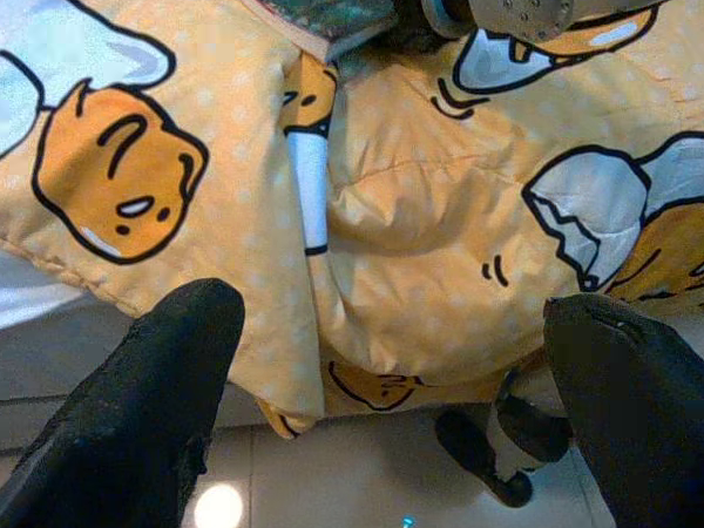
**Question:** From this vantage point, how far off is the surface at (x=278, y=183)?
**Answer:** Looks like 30.0 cm.

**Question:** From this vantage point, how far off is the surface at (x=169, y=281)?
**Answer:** Looks like 31.7 cm.

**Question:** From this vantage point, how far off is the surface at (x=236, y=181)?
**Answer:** Looks like 29.8 cm.

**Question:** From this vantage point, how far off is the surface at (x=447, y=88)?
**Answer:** Looks like 37.6 cm.

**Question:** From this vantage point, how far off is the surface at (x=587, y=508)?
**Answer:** Looks like 73.5 cm.

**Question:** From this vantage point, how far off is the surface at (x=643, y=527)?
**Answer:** Looks like 6.8 cm.

